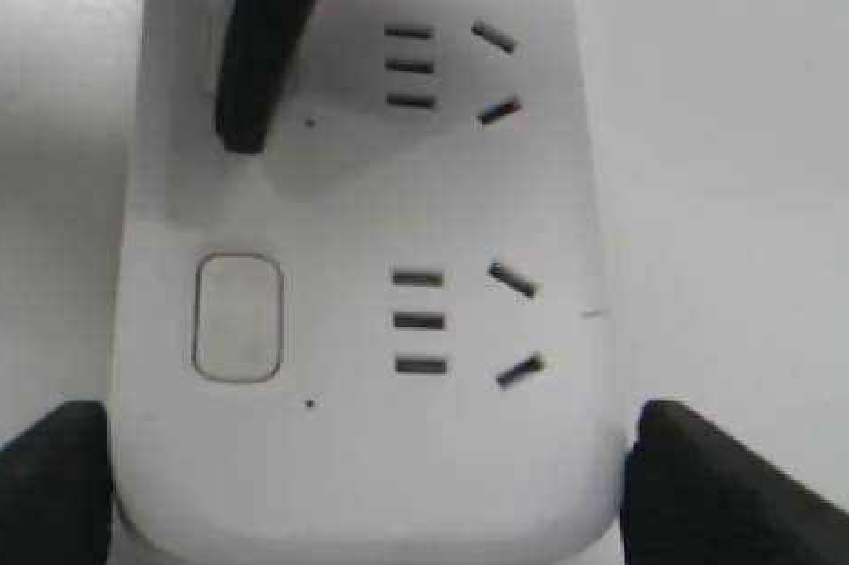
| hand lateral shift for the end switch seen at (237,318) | 1.8 centimetres left |
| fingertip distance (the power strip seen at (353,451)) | 1.2 centimetres |
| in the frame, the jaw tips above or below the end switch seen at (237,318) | below |
